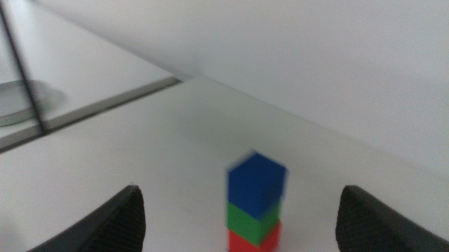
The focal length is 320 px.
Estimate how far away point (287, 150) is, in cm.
61.0
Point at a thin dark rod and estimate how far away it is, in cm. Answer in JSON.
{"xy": [20, 68], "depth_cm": 58.5}
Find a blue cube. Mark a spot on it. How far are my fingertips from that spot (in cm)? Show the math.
Where the fingertips would meet: at (242, 209), depth ≈ 11.9 cm
Blue cube: at (255, 183), depth ≈ 32.9 cm
Ahead = object depth - fingertip depth = 32.9 - 11.9 = 21.0 cm
Right of the fingertips ≈ 2.6 cm
Down from the fingertips ≈ 2.9 cm
Straight-line distance = √(ahead² + right² + down²) = √(21.0² + 2.6² + 2.9²) = 21.4 cm
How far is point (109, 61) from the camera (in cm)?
91.3
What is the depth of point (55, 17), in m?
1.23
